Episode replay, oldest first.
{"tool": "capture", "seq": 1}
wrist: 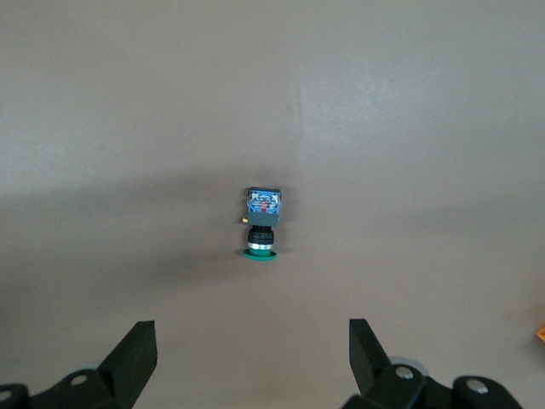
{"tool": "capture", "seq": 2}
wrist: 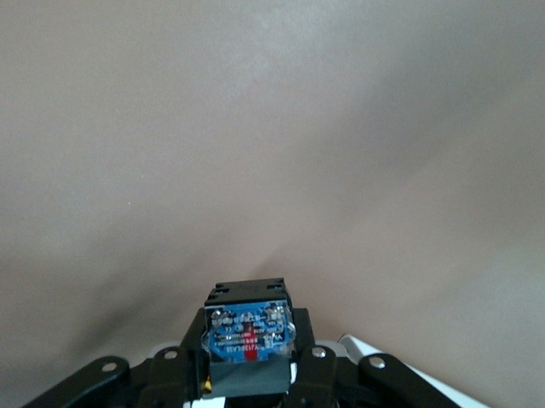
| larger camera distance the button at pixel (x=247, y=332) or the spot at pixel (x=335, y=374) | The button at pixel (x=247, y=332). |
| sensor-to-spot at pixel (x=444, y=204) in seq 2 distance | 0.362 m. |
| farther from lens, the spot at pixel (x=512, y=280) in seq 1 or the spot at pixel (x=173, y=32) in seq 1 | The spot at pixel (x=512, y=280) in seq 1. |
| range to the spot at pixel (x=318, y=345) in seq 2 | 0.122 m. |
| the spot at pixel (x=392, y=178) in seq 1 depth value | 0.372 m. |
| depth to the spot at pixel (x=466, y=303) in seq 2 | 0.392 m. |
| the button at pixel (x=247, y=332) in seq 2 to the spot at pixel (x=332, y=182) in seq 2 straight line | 0.232 m. |
